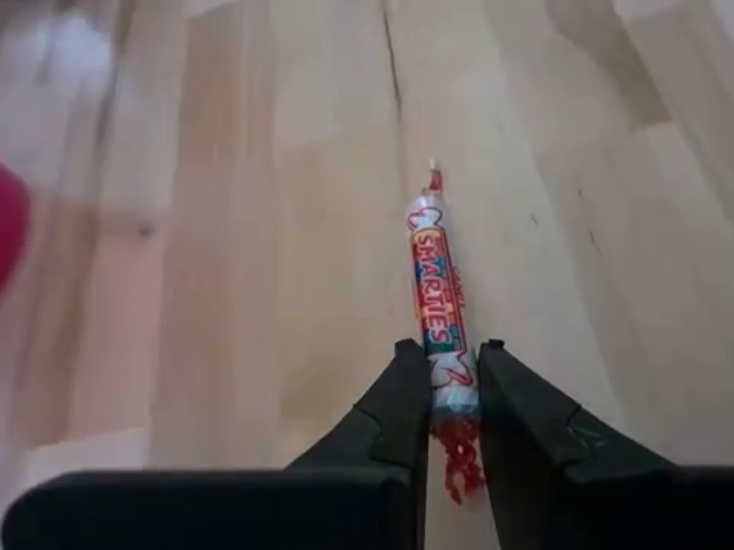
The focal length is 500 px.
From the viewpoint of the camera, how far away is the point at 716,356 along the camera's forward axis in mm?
109

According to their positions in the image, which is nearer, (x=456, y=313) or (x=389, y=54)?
(x=456, y=313)

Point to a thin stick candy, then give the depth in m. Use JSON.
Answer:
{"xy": [435, 312], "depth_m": 0.108}

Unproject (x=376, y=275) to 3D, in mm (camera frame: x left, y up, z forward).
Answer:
(-3, 0, 149)

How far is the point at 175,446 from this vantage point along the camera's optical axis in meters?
0.145

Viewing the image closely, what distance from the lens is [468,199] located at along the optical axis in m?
0.151

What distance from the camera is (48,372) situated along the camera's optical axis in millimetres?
172

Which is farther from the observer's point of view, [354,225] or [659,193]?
[354,225]

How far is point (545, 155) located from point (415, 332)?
6.9cm

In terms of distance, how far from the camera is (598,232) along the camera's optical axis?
0.433 feet

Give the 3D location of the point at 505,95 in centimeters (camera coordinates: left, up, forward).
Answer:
(-4.7, 6.1, 16.5)

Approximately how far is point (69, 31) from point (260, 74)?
13.2 cm

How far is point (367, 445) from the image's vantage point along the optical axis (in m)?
0.064

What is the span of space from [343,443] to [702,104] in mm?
148

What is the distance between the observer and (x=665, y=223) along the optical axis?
127 millimetres

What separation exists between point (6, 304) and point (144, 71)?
0.116 metres

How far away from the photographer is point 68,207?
0.207 metres

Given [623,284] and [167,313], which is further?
[167,313]
